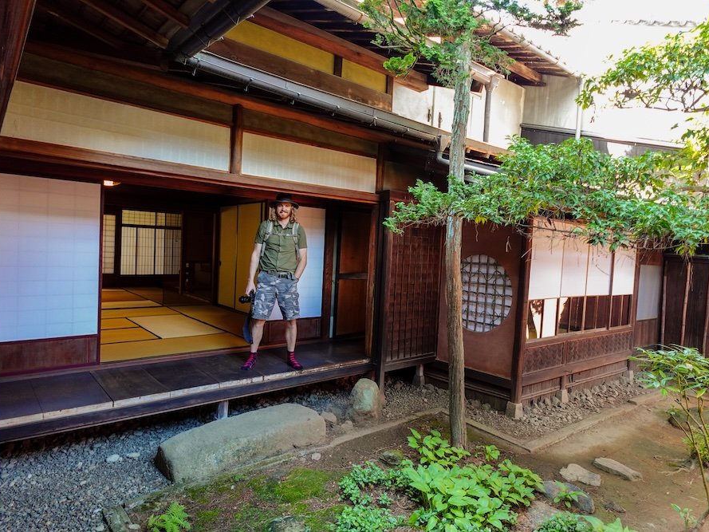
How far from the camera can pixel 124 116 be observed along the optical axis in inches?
162

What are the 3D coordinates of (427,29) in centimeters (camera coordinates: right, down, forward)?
(67, -218, 394)

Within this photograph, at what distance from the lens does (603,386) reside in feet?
24.5

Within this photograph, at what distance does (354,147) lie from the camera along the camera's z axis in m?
5.89

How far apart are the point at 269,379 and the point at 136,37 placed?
3.63m

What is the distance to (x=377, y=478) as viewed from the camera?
12.3 ft

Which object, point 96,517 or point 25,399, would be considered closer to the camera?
point 96,517

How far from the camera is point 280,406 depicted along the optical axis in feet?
15.3

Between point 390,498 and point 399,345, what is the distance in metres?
2.98

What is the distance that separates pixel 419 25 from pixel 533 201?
1921 millimetres

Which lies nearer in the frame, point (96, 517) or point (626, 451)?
point (96, 517)

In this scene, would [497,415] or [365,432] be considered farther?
[497,415]

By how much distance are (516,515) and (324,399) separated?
2965mm

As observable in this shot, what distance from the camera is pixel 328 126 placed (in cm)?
546

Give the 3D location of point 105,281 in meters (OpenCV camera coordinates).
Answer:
(-6.43, 0.41, 11.16)

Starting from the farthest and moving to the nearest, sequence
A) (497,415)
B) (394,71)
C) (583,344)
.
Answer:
(583,344) > (497,415) > (394,71)

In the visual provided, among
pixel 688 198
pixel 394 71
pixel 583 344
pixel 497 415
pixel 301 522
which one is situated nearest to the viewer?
pixel 301 522

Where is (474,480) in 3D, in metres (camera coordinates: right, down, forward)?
(1.01, 1.81, 3.60)

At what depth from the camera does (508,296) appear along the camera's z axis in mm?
6028

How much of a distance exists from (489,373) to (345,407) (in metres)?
2.15

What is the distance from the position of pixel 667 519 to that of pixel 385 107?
557 cm

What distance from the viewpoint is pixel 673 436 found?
5723 millimetres

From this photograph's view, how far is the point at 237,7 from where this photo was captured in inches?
106
